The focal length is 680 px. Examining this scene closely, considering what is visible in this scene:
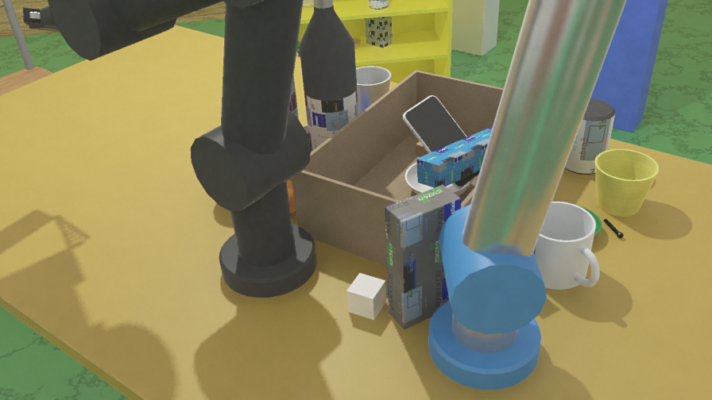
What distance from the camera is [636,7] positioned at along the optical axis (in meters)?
2.412

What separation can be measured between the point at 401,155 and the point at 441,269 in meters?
0.405

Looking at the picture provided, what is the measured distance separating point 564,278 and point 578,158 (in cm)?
29.4

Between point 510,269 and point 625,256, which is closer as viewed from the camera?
point 510,269

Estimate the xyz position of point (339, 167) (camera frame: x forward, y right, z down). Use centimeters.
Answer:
(109.1, -2.6, -5.2)

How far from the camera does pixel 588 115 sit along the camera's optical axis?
108.5 cm

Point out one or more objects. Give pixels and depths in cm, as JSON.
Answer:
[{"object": "mug", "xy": [566, 255], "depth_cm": 88.4}, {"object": "can", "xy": [591, 137], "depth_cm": 109.6}, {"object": "box", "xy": [453, 160], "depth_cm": 101.2}, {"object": "cup", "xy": [621, 190], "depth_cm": 100.7}]

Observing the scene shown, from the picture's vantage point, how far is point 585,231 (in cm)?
93.2

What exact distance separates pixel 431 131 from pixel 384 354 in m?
0.397

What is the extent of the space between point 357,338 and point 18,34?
193.3cm

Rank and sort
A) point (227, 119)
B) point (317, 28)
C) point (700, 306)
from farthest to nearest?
point (317, 28)
point (700, 306)
point (227, 119)

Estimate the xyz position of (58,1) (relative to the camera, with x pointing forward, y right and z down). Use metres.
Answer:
(0.812, -0.358, -0.239)

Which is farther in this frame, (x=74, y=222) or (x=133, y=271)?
(x=74, y=222)

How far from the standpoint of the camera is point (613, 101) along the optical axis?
263.8 cm

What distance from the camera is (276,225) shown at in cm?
90.5

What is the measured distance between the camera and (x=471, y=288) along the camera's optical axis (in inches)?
27.82

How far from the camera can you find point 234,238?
39.06 inches

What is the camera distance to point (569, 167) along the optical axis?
3.761 feet
